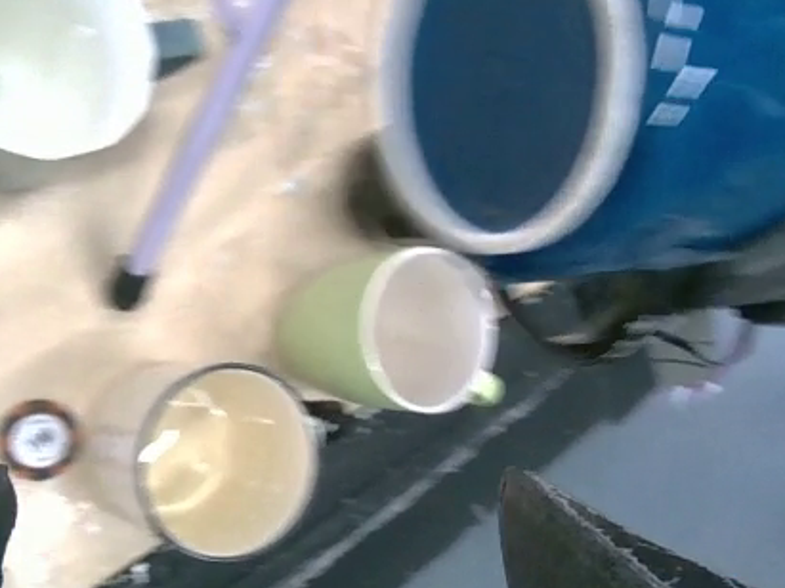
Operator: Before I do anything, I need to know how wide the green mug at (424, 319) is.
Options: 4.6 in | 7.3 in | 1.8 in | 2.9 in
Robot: 2.9 in
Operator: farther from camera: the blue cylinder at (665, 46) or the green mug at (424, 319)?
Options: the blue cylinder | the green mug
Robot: the green mug
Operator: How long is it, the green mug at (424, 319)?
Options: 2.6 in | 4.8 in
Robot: 4.8 in
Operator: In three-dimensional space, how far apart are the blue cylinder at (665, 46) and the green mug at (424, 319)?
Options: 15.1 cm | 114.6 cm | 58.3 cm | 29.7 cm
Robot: 29.7 cm
